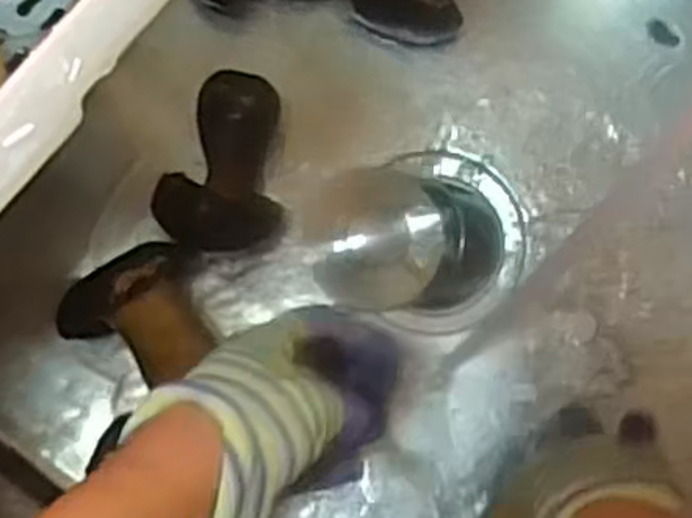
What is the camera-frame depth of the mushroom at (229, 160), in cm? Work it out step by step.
Edges: (218, 70), (218, 252)
Physical size parallel to the image plane: about 10.5 cm
Apparent size = 252 - 70 = 182 px
Focal length: about 1010 px
Depth = focal length * physical size / apparent size = 1010 * 10.5 / 182 = 58.3 cm
